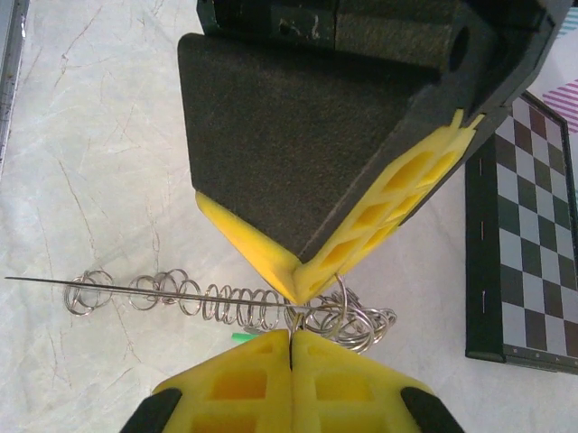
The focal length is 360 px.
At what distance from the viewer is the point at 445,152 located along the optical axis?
0.237 feet

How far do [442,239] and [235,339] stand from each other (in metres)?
0.261

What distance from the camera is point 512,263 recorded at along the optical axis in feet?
1.249

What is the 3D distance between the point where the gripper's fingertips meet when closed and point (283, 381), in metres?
0.027

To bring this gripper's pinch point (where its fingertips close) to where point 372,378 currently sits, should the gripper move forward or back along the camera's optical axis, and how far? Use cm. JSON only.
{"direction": "back", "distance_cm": 2.6}

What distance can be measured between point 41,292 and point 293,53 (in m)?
0.218

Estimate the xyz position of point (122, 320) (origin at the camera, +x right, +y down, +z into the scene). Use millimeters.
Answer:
(-104, 66, 225)

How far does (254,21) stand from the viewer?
7.1 cm

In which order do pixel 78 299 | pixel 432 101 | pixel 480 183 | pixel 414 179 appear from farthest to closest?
pixel 480 183 > pixel 78 299 > pixel 414 179 > pixel 432 101

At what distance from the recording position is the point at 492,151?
414 millimetres

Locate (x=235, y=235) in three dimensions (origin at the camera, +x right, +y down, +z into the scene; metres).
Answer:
(-0.011, 0.004, 0.078)

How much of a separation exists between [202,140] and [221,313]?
0.200m

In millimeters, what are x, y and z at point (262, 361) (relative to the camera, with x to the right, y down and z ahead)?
(-5, 30, 74)

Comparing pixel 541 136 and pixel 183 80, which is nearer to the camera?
pixel 183 80

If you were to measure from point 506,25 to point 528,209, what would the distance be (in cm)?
44.2

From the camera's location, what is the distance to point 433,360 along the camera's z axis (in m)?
0.350

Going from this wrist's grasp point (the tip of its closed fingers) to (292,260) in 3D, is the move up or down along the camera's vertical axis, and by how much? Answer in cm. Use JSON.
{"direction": "up", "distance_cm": 2.7}

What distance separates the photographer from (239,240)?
0.078 metres

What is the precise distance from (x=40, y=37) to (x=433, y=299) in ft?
1.315

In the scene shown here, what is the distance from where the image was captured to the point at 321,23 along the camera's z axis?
59 millimetres

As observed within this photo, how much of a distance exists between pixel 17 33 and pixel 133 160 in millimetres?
107

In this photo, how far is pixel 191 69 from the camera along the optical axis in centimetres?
7.6

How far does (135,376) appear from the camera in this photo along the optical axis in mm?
222

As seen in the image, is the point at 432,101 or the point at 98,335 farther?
the point at 98,335

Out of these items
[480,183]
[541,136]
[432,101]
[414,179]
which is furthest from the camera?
[541,136]

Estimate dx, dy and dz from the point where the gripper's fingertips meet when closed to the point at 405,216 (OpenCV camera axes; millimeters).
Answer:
(31, -35, 3)

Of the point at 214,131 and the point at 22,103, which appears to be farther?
the point at 22,103
